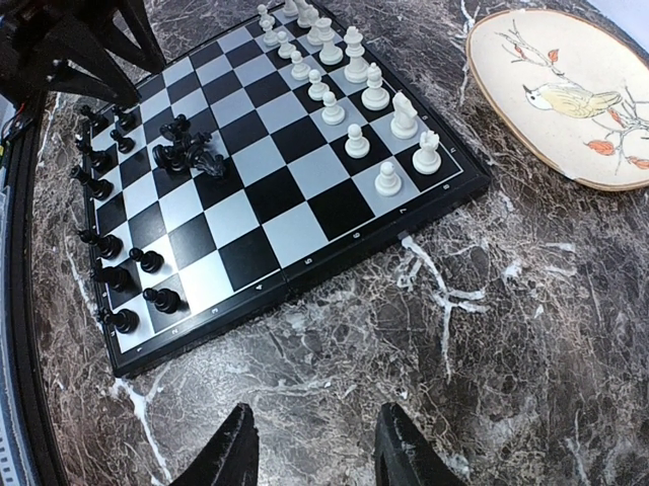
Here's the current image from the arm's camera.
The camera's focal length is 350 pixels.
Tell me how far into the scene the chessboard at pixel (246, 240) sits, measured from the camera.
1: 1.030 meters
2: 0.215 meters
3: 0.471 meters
2: 0.215 meters

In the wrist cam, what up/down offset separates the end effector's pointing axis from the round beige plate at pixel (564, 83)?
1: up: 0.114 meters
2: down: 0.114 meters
1: up: 0.114 meters

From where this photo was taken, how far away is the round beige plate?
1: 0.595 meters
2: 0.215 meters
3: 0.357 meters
2: 0.215 meters

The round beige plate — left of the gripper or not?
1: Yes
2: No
2: No

